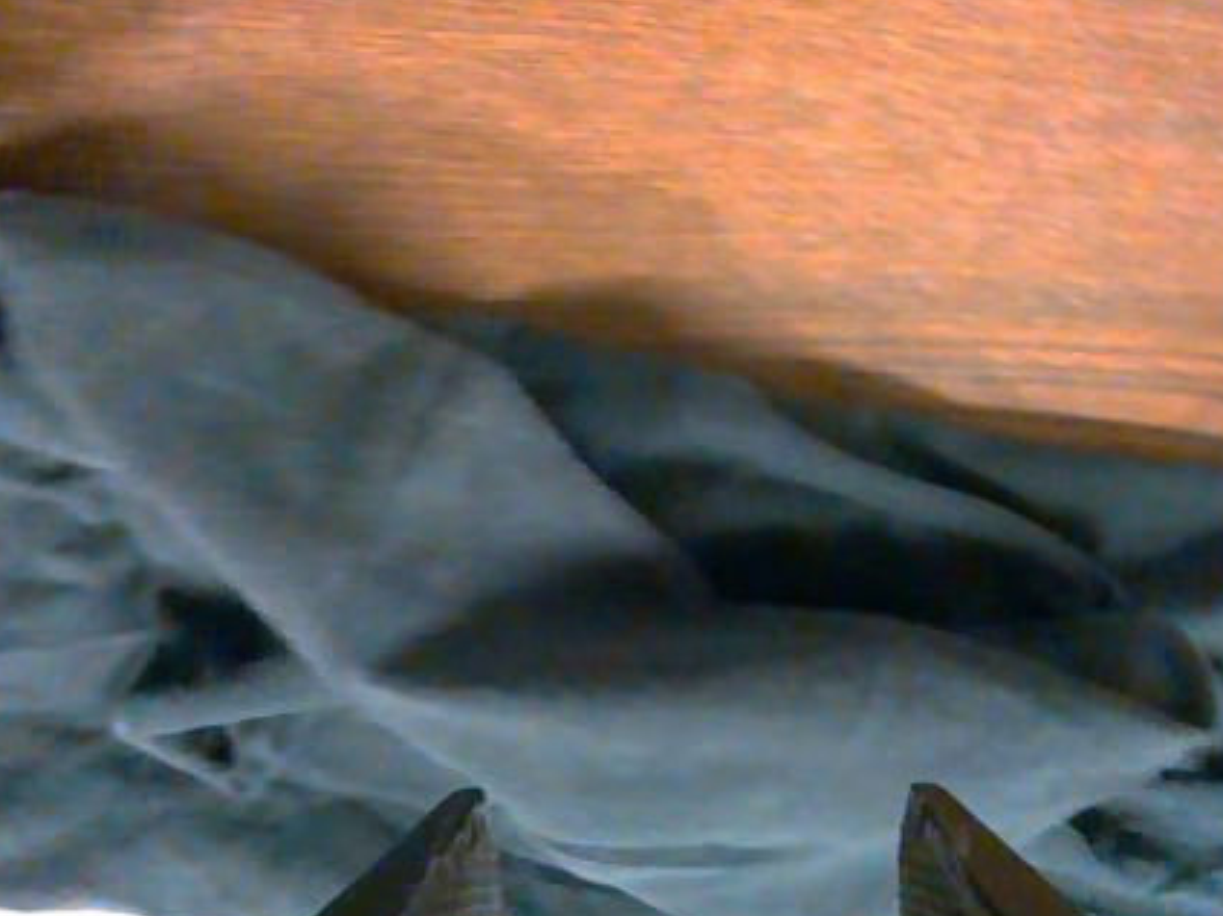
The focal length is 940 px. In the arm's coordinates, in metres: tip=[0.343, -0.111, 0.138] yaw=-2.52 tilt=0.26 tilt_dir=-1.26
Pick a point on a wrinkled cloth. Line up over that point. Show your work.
Wrinkled cloth: at (333, 562)
Going straight down, the gripper lands at: (661, 557)
Gap right in the picture: about -0.068 m
Gap up in the picture: about 0.002 m
Picture right, in the arm's axes = (cos(yaw), sin(yaw)) = (cos(-2.52), sin(-2.52)) = (-0.813, -0.582)
Picture up, in the arm's axes = (-sin(yaw), cos(yaw)) = (0.582, -0.813)
Move = gap right * picture right + gap up * picture up = -0.068 * (-0.813, -0.582) + 0.002 * (0.582, -0.813) = (0.056, 0.038) m
Target = tip + move = (0.343, -0.111) + (0.056, 0.038) = (0.399, -0.073) m
Distance to move = sqrt(0.056^2 + 0.038^2) = 0.068 m
Lined up before the move (within 0.02 m)? 0.068 >= 0.02, so no
